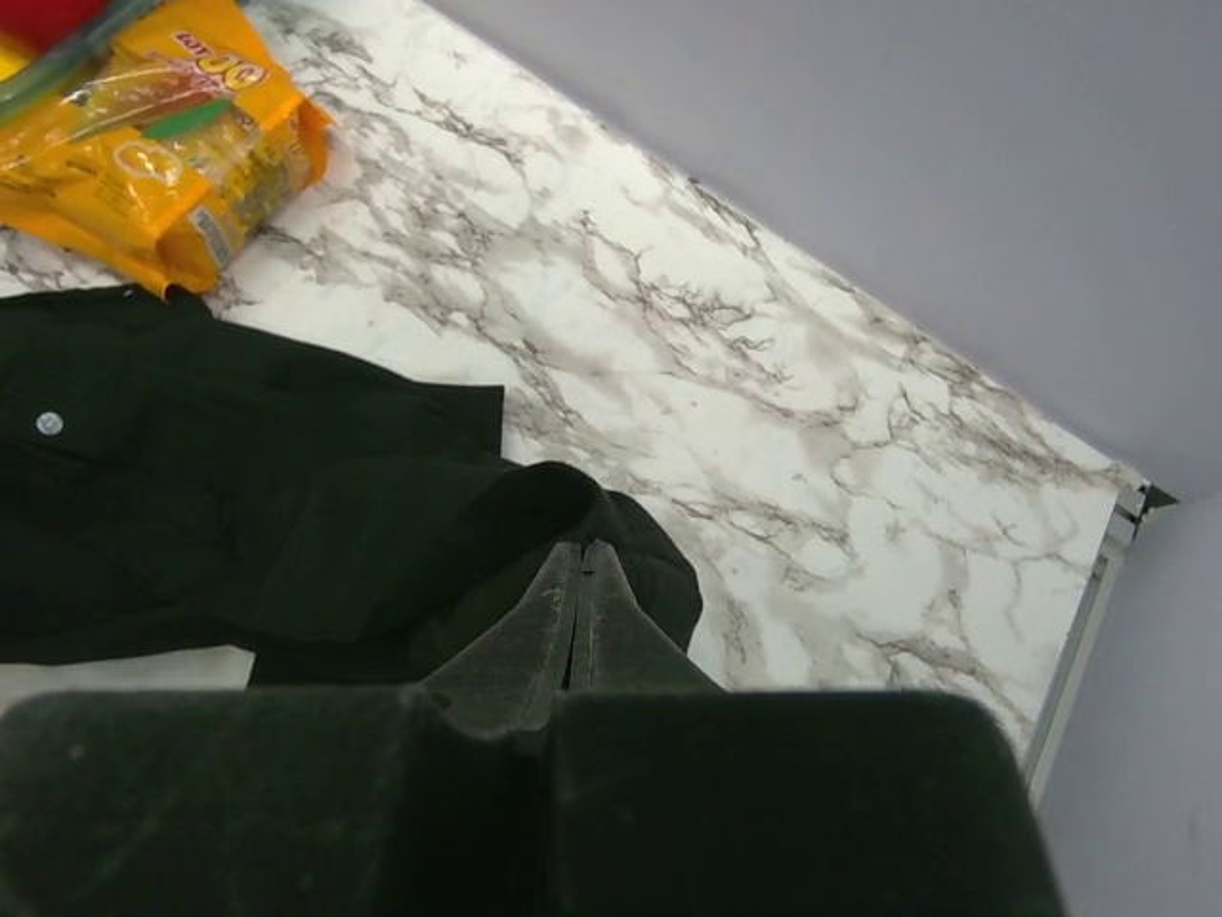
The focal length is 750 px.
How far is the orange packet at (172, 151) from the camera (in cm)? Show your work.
True span ≈ 17.5 cm
Edges: (61, 243), (277, 67)
Span in the image = √((277 - 61)² + (243 - 67)²) = 279 px
Depth = focal length × true span / span in the image = 750 × 17.5 / 279 = 47.0 cm
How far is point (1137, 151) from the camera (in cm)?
40.6
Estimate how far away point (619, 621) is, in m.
0.101
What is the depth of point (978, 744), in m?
0.033
